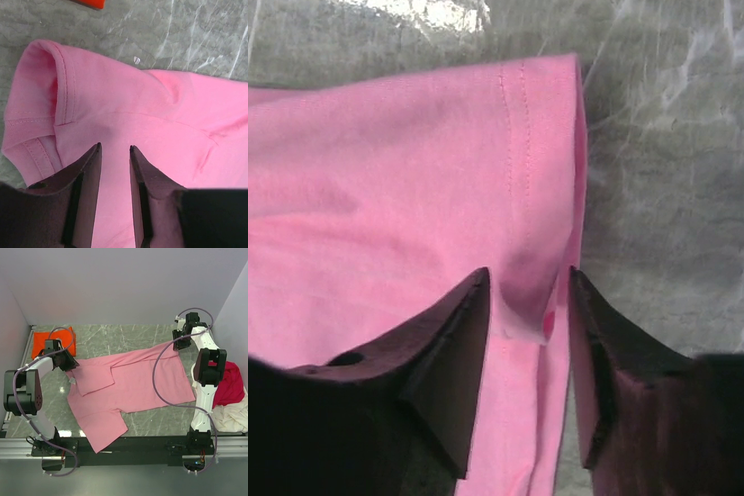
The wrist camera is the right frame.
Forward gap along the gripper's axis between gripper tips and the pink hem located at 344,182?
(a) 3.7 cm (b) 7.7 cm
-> a
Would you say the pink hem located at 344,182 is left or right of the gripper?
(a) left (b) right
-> a
